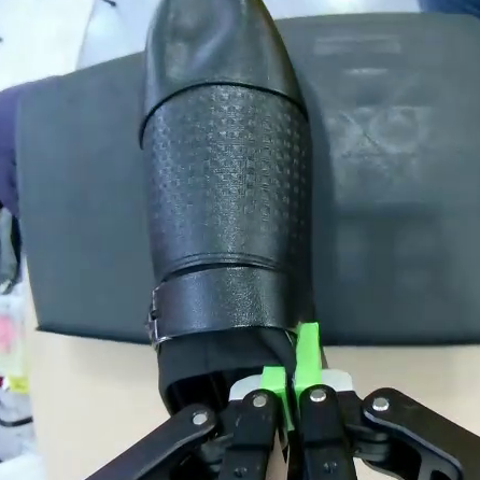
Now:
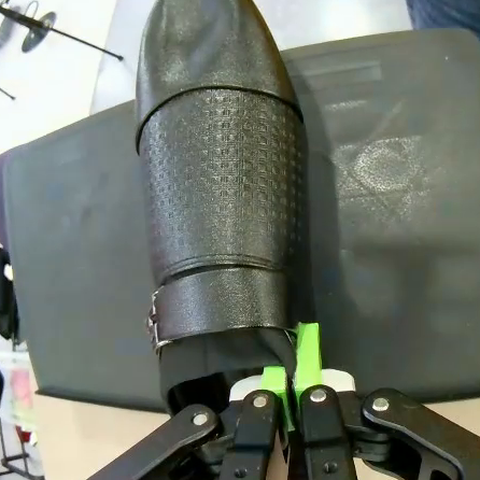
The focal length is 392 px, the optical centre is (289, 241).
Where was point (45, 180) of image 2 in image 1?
[61, 118]
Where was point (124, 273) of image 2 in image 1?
[140, 211]
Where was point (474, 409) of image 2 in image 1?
[451, 357]
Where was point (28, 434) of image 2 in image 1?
[1, 378]
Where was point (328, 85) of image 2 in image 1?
[352, 52]
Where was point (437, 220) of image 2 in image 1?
[438, 182]
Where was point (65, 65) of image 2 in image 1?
[56, 7]
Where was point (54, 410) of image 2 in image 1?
[47, 349]
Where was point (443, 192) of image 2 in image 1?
[446, 158]
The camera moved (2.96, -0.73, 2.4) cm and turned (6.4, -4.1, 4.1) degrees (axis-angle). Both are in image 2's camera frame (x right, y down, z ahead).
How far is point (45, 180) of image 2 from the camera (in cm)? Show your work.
In image 1: (61, 118)
Lens distortion: too large to triangulate
Estimated depth ≈ 30.9 cm
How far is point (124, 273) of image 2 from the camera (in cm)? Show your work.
In image 1: (140, 211)
Lens distortion: too large to triangulate
Estimated depth ≈ 28.9 cm
